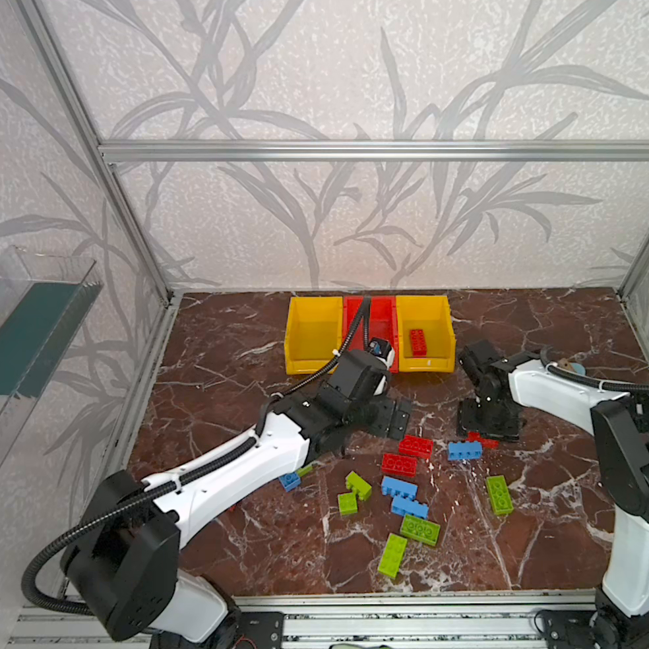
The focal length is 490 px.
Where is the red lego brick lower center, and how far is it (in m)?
(403, 465), 0.918 m
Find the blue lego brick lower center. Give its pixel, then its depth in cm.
(406, 505), 86.3 cm
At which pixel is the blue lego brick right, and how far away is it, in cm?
(467, 450), 93.5 cm
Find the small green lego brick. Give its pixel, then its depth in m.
(347, 504), 0.874 m
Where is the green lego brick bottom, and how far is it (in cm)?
(396, 546), 82.5 cm
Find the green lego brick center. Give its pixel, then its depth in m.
(353, 482), 0.889 m
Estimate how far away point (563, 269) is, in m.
1.234
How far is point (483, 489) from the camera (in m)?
0.908
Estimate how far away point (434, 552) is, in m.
0.833
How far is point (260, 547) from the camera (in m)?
0.844
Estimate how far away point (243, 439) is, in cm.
53.8
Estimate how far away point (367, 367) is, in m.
0.633
